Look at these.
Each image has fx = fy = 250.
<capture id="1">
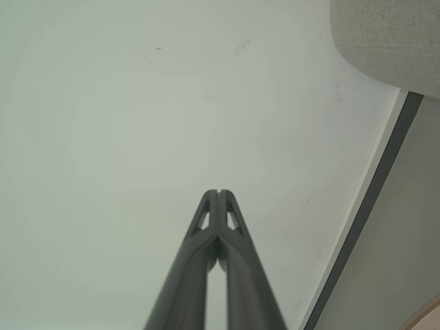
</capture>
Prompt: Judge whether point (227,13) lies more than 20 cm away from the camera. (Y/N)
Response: Y

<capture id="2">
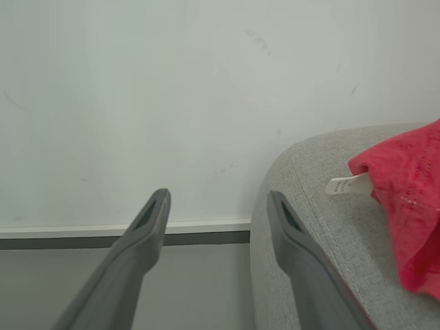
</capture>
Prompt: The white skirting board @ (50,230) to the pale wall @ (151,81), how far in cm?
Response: 43.9 cm

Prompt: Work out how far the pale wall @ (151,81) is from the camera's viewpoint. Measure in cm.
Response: 40.6 cm

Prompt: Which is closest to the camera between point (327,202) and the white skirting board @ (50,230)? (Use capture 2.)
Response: point (327,202)

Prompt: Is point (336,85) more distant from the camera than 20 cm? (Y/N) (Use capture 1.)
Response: Y

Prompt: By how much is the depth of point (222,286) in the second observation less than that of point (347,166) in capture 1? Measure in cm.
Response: 15.5 cm

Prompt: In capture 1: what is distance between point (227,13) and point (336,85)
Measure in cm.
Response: 27.8 cm

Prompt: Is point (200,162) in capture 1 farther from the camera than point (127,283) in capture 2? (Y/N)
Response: Y

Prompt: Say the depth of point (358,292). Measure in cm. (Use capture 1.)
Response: 70.9 cm

